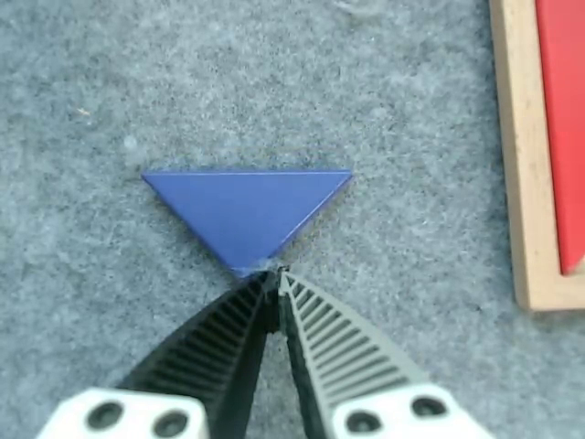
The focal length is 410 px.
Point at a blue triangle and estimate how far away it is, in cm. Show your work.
Pixel: (247, 210)
Opposite edges: (246, 171), (247, 273)
Size in pixels = sqrt((247 - 246)**2 + (273 - 171)**2) = 102 px
Real size ~ 3.0 cm
Distance from the camera = focal length * real size / size in pixels = 410 * 3.0 / 102 = 12.1 cm
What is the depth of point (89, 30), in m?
0.132
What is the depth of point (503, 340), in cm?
12.3
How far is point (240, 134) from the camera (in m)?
0.128
